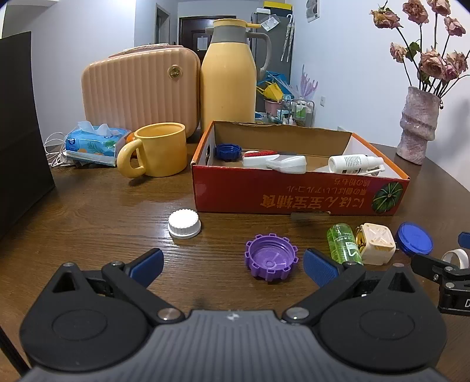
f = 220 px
Looking from the camera, should the label 'the purple cap at (x=270, y=256) is on the right of the yellow mug' be rejected? Format: JSON Answer: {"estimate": "no"}
When painting this scene from back to front, would the yellow mug be painted after the purple cap at (x=270, y=256)? Format: JSON Answer: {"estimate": "no"}
Suppose the purple cap at (x=270, y=256) is pushed on its left side, camera view. Does it slide toward the yellow mug? Format: JSON Answer: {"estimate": "no"}
